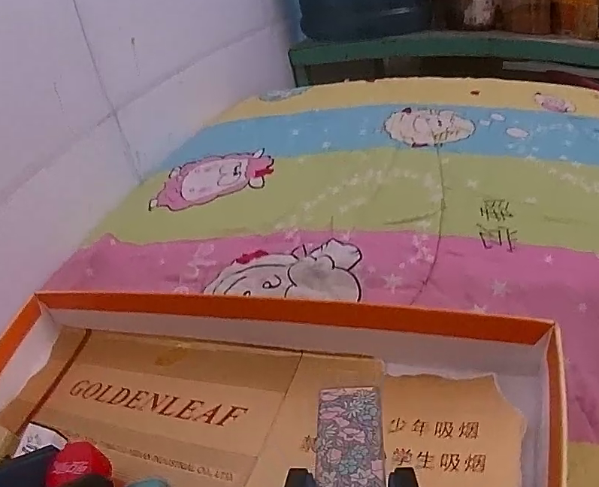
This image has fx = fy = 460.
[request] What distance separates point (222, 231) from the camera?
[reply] about 33.4 cm
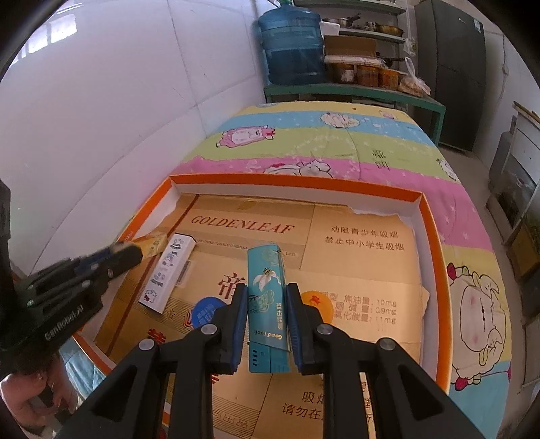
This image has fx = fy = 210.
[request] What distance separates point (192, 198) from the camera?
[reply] about 25.6 cm
